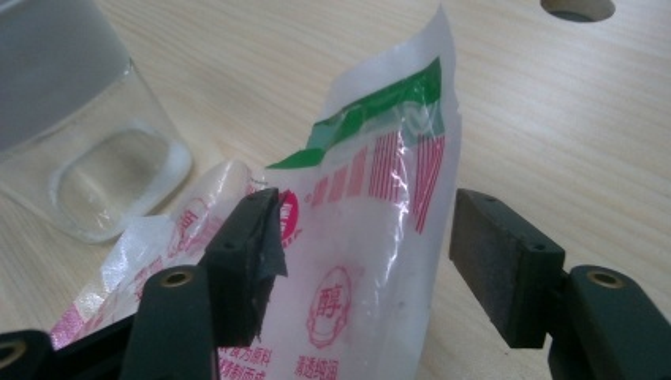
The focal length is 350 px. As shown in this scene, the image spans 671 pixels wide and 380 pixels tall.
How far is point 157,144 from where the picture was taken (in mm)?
165

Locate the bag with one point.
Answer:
(372, 238)

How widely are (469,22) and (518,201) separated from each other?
156 millimetres

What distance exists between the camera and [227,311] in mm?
71

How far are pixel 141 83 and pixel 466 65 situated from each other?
190mm

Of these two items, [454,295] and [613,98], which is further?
[613,98]

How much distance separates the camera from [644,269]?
0.144 metres

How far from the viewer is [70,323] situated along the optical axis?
13.4 centimetres

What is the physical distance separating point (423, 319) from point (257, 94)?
18.1 cm

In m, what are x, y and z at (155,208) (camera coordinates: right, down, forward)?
(-0.093, 0.010, 0.179)

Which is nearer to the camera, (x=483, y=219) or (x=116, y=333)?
(x=116, y=333)

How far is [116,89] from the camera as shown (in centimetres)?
13.5

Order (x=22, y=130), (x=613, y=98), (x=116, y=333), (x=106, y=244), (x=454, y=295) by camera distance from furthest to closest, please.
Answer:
(x=613, y=98), (x=106, y=244), (x=454, y=295), (x=22, y=130), (x=116, y=333)

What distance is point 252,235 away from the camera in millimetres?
76

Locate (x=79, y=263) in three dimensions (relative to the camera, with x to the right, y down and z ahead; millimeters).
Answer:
(-124, 36, 166)

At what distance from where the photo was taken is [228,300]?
7.0 cm

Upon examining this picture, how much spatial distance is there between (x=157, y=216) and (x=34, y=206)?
48 millimetres

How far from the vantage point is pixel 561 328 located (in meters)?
0.066
